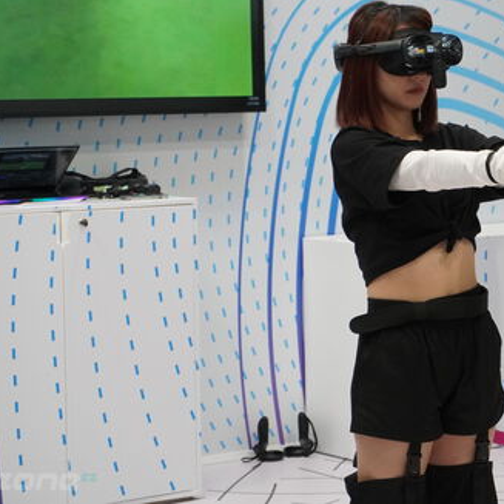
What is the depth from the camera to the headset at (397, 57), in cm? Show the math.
Edge pixels: (336, 44), (458, 64)
True span across the line of sight ≈ 26.3 cm
Apparent span = √((458 - 336)² + (64 - 44)²) = 124 px
Focal length ≈ 1970 px
Distance = focal length · true span / apparent span = 1970 · 26.3 / 124 = 417.8 cm
